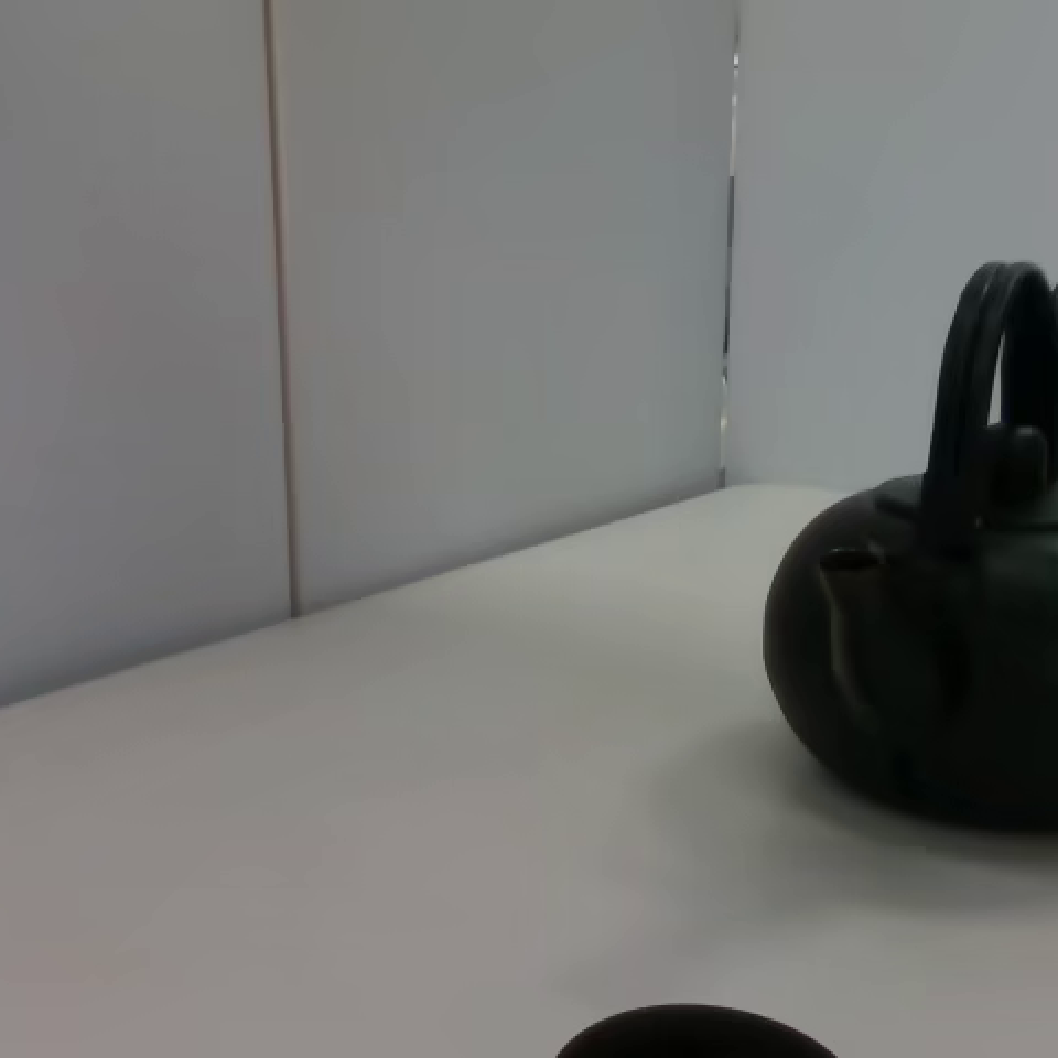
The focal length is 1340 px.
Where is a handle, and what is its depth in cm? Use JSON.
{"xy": [1010, 309], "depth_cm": 39.6}
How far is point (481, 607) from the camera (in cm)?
62.0
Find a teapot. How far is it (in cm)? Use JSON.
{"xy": [984, 629], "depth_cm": 34.6}
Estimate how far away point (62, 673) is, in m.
0.51
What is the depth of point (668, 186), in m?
0.81
